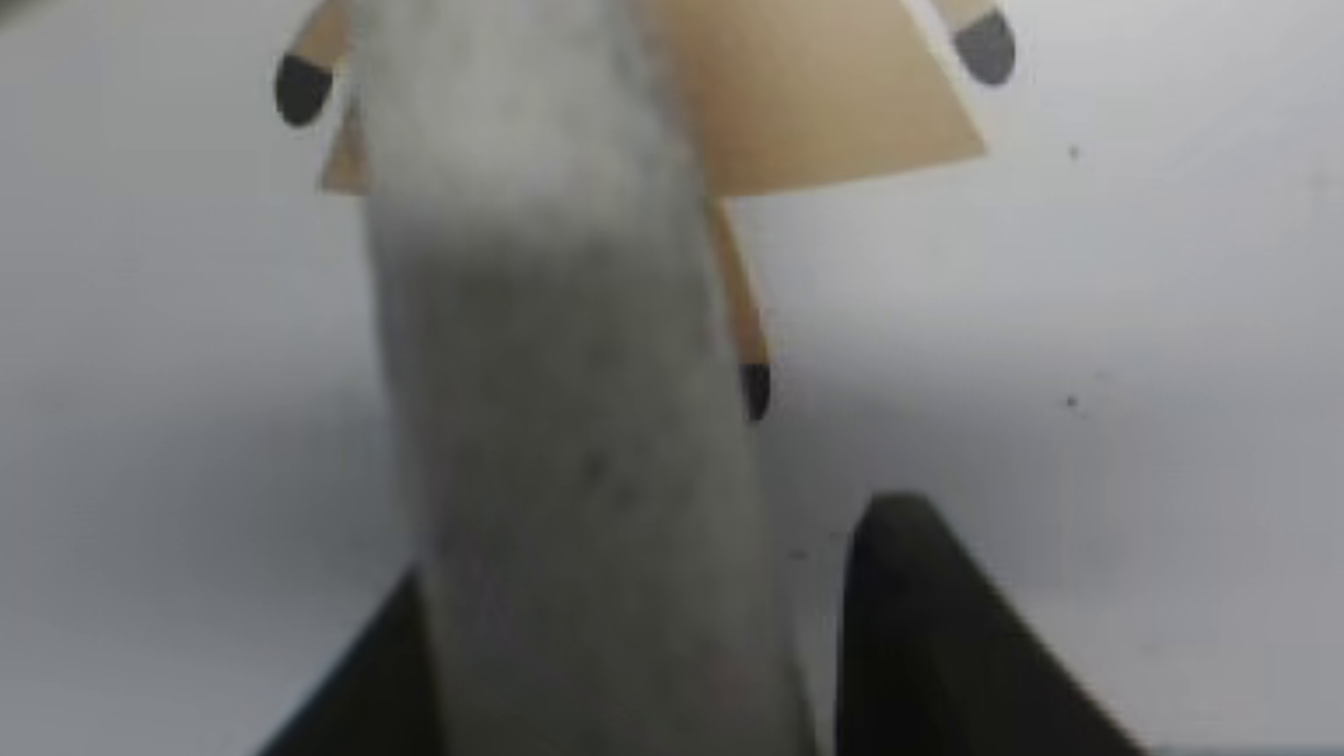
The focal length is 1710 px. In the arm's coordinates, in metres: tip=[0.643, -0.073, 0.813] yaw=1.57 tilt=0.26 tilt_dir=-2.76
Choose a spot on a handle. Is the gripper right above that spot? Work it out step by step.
Handle: at (519, 225)
Where the gripper would land: (694, 659)
Error right in the image ≈ -0.006 m
Error up in the image ≈ 0.035 m
Image right, in the arm's axes = (cos(yaw), sin(yaw)) = (cos(1.57), sin(1.57)) = (0.001, 1.000)
Image up, in the arm's axes = (-sin(yaw), cos(yaw)) = (-1.000, 0.001)
Move = error right * image right + error up * image up = -0.006 * (0.001, 1.000) + 0.035 * (-1.000, 0.001) = (-0.035, -0.006) m
Target = tip + move = (0.643, -0.073) + (-0.035, -0.006) = (0.608, -0.079) m
Length of the move = sqrt((-0.035)^2 + (-0.006)^2) = 0.036 m
Lined up (within 0.02 m)? 0.036 >= 0.02, so no
